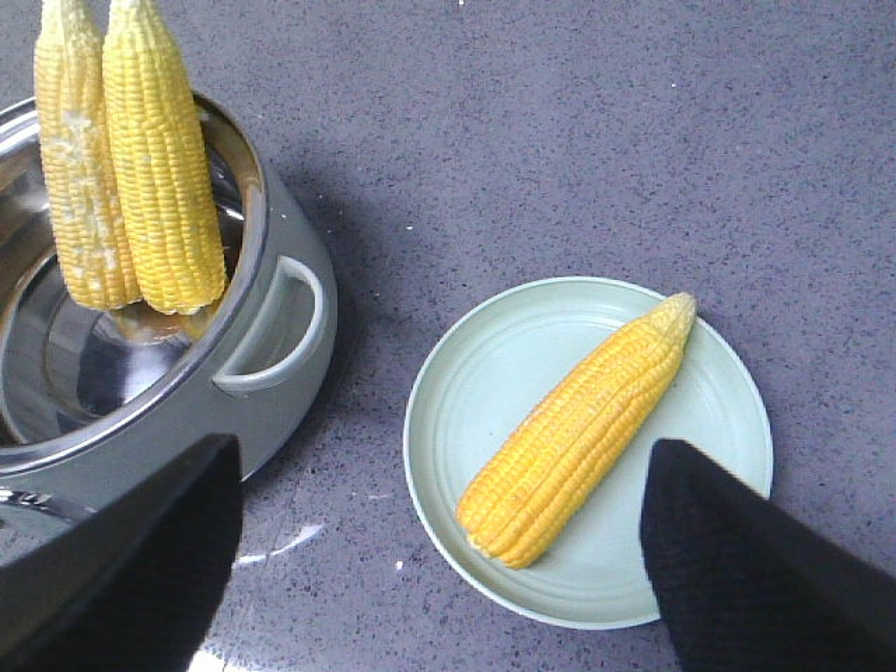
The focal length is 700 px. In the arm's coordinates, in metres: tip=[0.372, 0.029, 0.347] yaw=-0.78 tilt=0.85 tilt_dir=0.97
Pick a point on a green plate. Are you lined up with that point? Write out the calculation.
Green plate: at (462, 422)
Spot straight below the gripper: (541, 601)
Offset right in the image ≈ -0.041 m
Offset up in the image ≈ 0.100 m
Image right, in the arm's axes = (cos(yaw), sin(yaw)) = (cos(-0.78), sin(-0.78)) = (0.711, -0.703)
Image up, in the arm's axes = (-sin(yaw), cos(yaw)) = (0.703, 0.711)
Move = offset right * image right + offset up * image up = -0.041 * (0.711, -0.703) + 0.100 * (0.703, 0.711) = (0.041, 0.100) m
Target = tip + move = (0.372, 0.029) + (0.041, 0.100) = (0.413, 0.129) m
Length of the move = sqrt(0.041^2 + 0.100^2) = 0.108 m
Lined up (within 0.02 m)? 0.108 >= 0.02, so no
